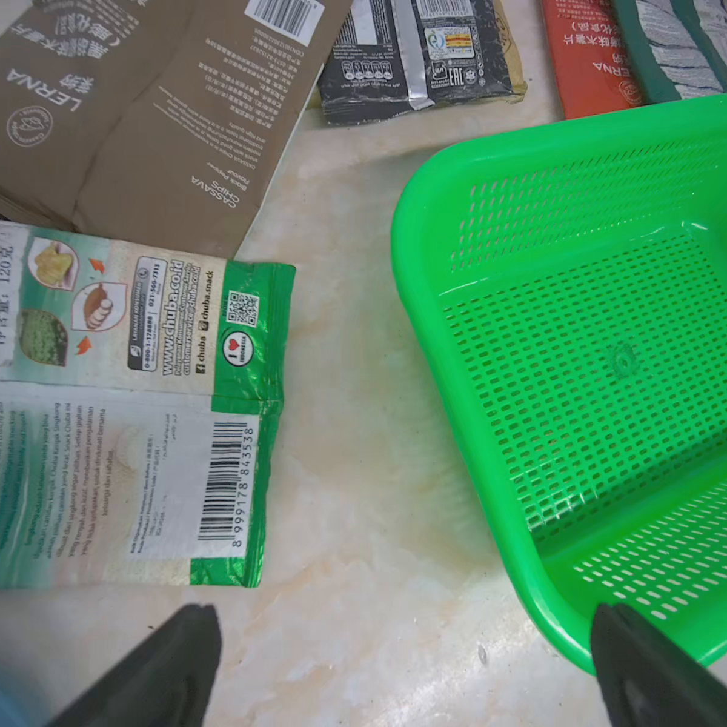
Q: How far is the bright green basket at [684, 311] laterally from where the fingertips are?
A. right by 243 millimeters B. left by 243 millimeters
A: A.
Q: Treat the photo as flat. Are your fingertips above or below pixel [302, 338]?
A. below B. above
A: A.
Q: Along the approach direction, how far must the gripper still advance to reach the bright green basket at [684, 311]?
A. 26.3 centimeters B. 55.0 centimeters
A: A.
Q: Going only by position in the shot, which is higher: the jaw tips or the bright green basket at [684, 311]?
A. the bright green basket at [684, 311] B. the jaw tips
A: A.
